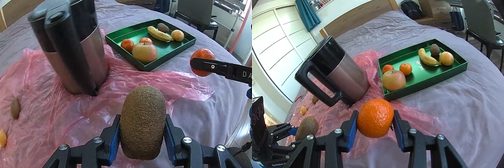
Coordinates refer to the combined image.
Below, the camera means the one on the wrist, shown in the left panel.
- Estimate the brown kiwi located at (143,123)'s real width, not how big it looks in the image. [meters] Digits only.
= 0.039
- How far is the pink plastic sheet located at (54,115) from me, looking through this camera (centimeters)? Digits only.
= 22.7
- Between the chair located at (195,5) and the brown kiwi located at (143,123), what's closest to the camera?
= brown kiwi
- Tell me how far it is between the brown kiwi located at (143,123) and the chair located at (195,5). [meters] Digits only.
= 1.226
